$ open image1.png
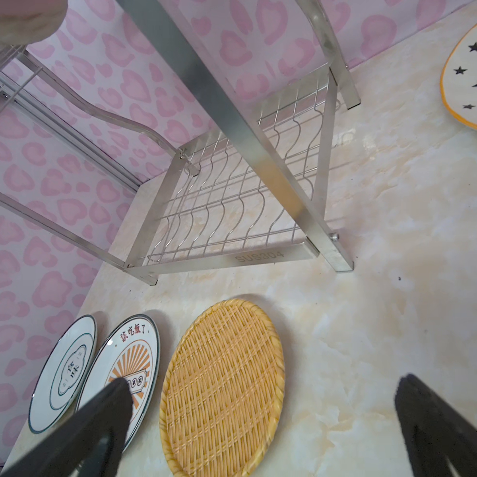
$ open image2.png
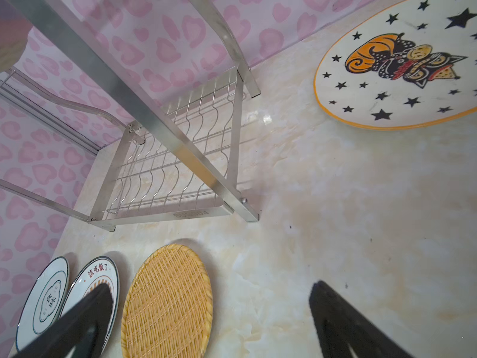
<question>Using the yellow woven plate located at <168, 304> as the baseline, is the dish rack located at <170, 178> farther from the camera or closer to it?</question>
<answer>farther</answer>
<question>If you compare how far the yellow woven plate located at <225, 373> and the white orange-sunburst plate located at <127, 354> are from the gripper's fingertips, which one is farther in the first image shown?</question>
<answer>the white orange-sunburst plate</answer>
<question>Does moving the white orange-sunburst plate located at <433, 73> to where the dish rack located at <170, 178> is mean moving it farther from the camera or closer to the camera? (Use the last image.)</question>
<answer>farther</answer>
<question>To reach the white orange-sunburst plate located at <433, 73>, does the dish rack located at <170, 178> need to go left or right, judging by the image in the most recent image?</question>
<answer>right</answer>
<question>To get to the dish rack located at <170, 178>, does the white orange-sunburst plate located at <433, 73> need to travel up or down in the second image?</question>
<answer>down</answer>
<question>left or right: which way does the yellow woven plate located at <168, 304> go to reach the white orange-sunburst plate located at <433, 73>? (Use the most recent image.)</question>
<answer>right</answer>
